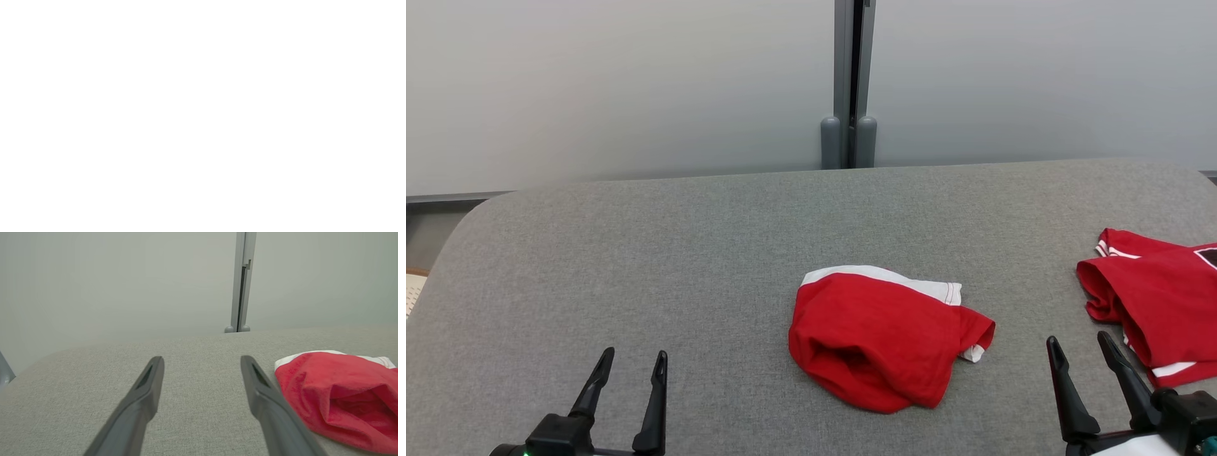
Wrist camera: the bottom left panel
Query: Can you tell me which is farther away, pixel <53, 312> or pixel <62, 437>? Answer in JSON.
Result: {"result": "pixel <53, 312>"}
Query: What's the distance from my viewpoint to pixel <168, 242>, in mm? Answer in JSON.
Result: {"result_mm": 662}
Query: Distance from pixel <16, 267> to pixel <211, 383>, in mm? Answer in JSON.
Result: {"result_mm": 779}
Query: Quick one: depth of pixel <357, 381>, in mm? Answer in JSON.
Result: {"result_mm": 191}
Query: I'd like to know how much farther pixel <95, 330> is than pixel <211, 383> from where the camera is. Use mm. Answer in JSON.
Result: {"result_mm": 475}
Query: What's the distance between pixel <53, 312> and pixel <95, 330>, in mm? Answer in JSON.
Result: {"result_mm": 154}
Query: please estimate depth for pixel <16, 267>
Use mm. Answer in JSON.
Result: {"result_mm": 646}
Query: What's the distance between pixel <357, 381> and pixel <62, 437>, in mm? Answer in JSON.
Result: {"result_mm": 348}
